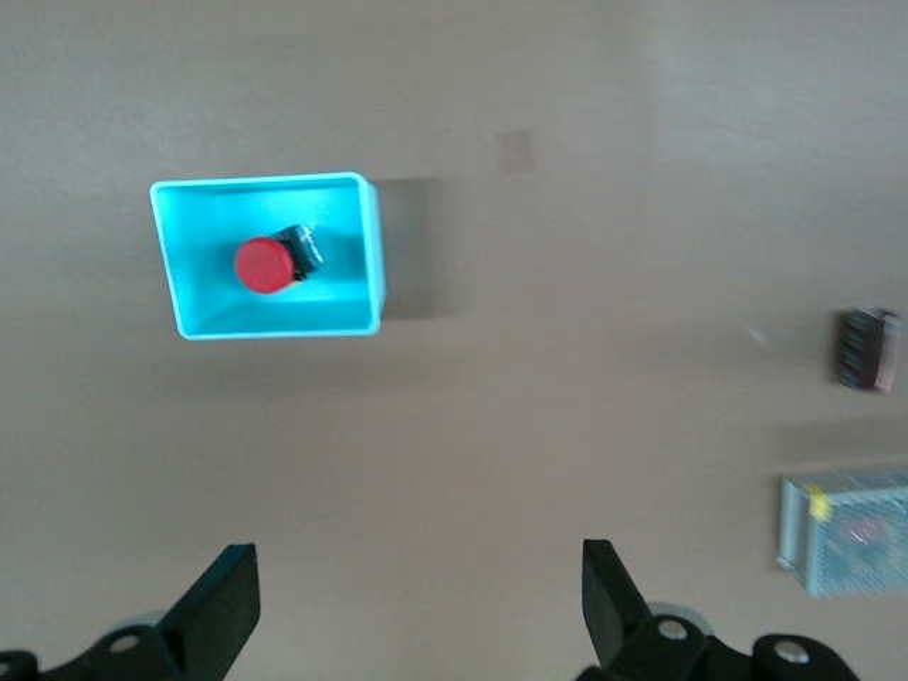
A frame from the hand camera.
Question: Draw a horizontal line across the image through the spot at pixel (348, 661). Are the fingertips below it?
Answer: no

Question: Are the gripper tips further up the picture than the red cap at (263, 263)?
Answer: no

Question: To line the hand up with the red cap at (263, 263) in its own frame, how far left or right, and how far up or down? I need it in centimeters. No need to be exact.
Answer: 12 left, 10 up

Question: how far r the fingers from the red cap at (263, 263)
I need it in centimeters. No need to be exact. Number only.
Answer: 26

